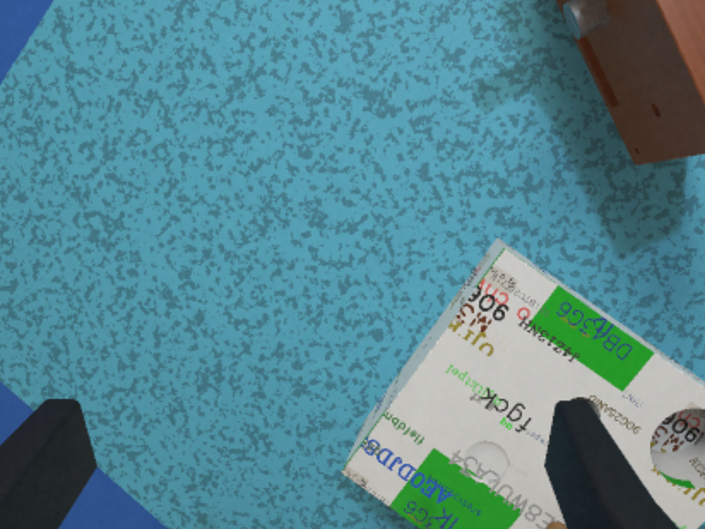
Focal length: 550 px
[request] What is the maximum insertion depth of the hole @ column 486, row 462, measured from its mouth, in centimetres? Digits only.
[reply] 0.3
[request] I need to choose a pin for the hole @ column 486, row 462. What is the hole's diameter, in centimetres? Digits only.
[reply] 2.0
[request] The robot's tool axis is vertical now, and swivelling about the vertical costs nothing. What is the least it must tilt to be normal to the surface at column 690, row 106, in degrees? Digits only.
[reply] 90
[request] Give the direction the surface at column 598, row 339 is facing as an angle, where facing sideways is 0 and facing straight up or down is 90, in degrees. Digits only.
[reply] 90
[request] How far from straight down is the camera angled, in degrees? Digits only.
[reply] 14
